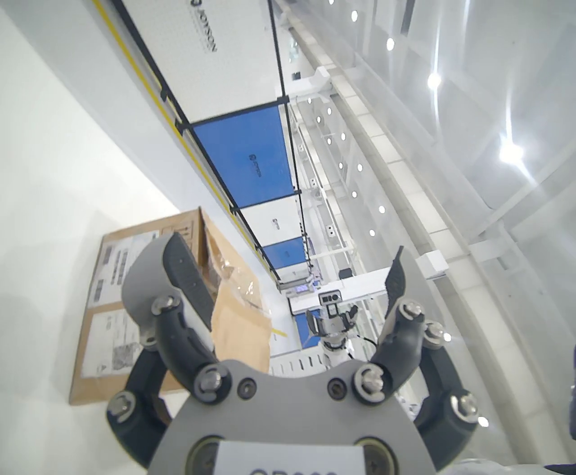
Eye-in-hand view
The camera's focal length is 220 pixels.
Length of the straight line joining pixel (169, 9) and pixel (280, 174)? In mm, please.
approx. 1893 mm
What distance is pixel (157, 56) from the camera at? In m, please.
approx. 1.65 m
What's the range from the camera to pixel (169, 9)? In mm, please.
approx. 1419 mm
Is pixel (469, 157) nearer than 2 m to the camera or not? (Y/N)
N
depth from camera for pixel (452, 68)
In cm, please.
approx. 378 cm
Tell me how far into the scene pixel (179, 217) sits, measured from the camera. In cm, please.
approx. 33 cm
